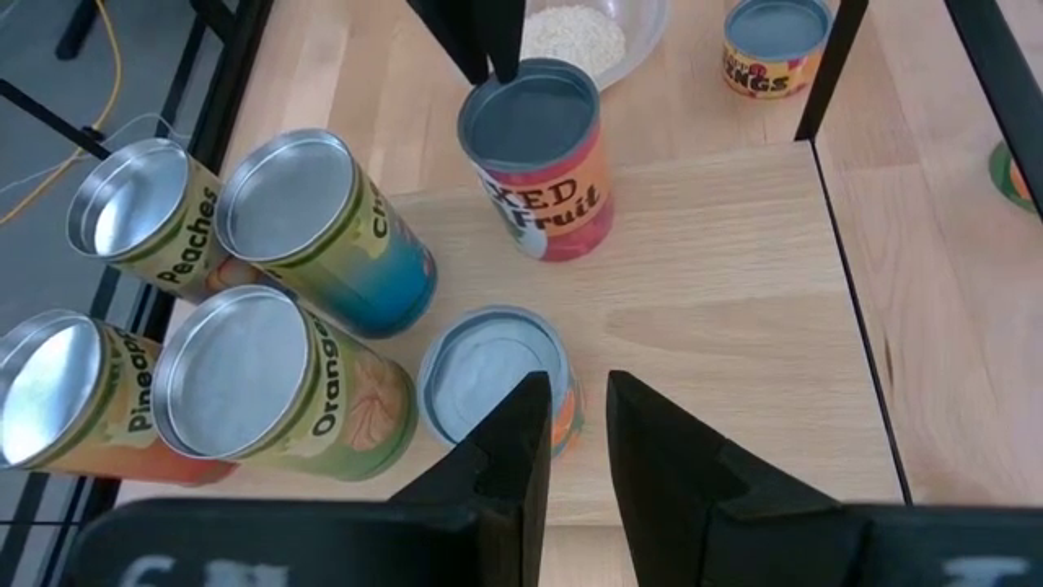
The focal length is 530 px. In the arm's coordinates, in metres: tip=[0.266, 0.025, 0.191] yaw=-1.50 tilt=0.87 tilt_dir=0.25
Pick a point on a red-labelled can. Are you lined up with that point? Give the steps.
Red-labelled can: at (538, 155)
Going straight down, the gripper lands at: (625, 510)
Gap right in the picture ≈ -0.019 m
Gap up in the picture ≈ 0.130 m
Picture right, in the arm's axes = (cos(yaw), sin(yaw)) = (cos(-1.50), sin(-1.50)) = (0.071, -0.997)
Picture up, in the arm's axes = (-sin(yaw), cos(yaw)) = (0.997, 0.071)
Move = gap right × picture right + gap up × picture up = -0.019 × (0.071, -0.997) + 0.130 × (0.997, 0.071) = (0.128, 0.028) m
Target = tip + move = (0.266, 0.025) + (0.128, 0.028) = (0.394, 0.053) m
Distance to move = √(0.128² + 0.028²) = 0.131 m
Lined up (within 0.02 m)? 0.131 ≥ 0.02, so no
